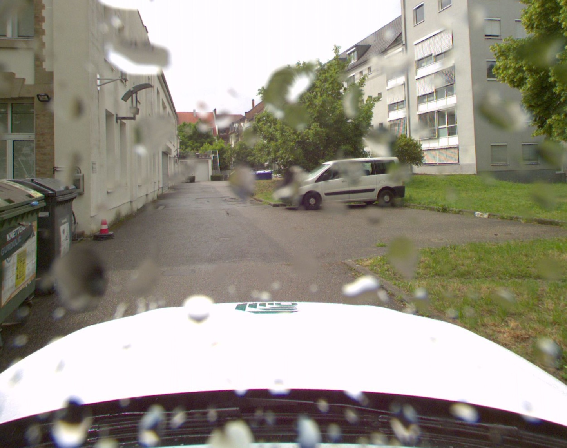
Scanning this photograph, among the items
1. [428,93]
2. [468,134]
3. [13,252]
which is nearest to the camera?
[13,252]

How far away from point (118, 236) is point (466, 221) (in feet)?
27.3

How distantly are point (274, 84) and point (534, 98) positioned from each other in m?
14.6

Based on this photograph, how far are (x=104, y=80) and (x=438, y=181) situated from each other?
734 inches

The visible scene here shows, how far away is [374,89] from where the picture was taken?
126ft

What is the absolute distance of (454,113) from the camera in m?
31.1

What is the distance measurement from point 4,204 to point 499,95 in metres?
31.7

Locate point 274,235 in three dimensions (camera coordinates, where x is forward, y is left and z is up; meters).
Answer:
(8.24, 0.22, -0.22)

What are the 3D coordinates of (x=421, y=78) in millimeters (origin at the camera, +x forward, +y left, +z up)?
(32254, -11984, 12481)

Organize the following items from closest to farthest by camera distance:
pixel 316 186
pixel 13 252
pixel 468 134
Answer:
pixel 13 252
pixel 316 186
pixel 468 134

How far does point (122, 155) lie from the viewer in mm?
13028

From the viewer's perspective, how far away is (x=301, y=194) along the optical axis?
14.4m

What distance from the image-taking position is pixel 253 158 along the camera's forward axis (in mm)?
69420

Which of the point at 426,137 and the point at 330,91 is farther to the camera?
the point at 426,137

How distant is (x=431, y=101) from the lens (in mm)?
31234

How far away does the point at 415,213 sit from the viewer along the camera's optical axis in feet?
38.3

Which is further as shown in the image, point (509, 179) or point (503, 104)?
point (503, 104)

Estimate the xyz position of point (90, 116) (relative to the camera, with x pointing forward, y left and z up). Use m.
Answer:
(8.51, 4.61, 2.51)

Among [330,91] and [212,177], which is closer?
[330,91]

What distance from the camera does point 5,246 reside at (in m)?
2.97

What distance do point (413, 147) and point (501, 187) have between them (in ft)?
30.0

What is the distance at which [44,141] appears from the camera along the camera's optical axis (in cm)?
834

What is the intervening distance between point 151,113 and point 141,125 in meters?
4.47
